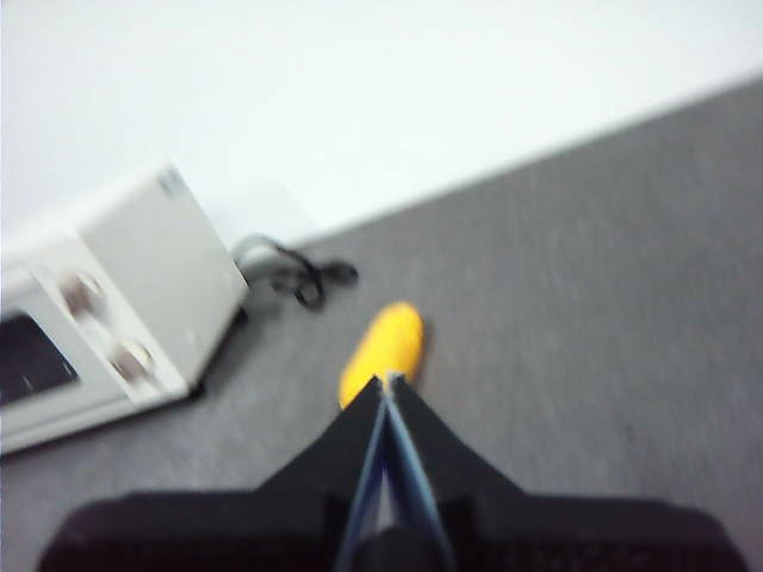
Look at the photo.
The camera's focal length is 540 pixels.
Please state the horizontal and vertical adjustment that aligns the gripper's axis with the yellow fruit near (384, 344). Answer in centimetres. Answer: 0.5 cm to the left, 12.9 cm down
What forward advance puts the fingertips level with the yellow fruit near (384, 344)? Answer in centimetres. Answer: 26.8 cm
